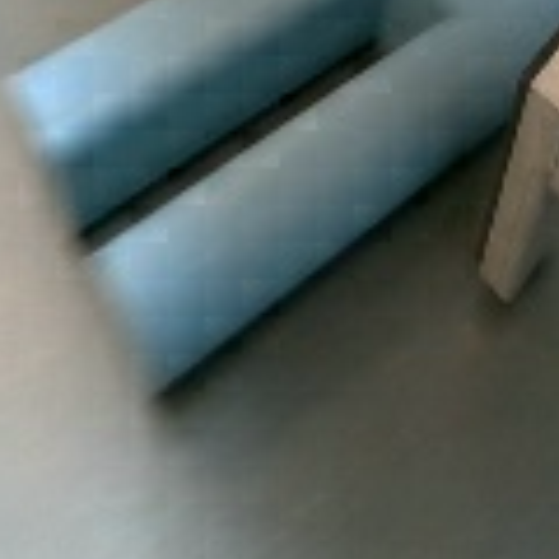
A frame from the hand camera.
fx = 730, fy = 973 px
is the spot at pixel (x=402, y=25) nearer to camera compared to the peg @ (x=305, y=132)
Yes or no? no
